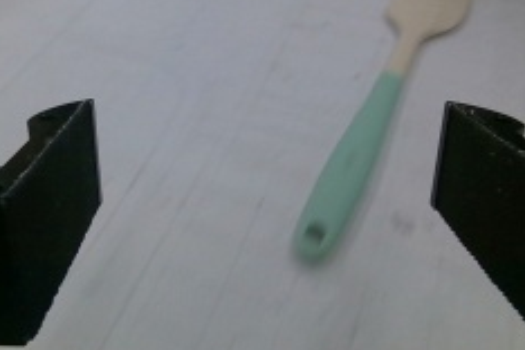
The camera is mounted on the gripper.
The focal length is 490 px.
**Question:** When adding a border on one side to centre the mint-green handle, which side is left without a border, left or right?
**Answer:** Left.

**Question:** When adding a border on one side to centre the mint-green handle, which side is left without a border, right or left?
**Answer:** Left.

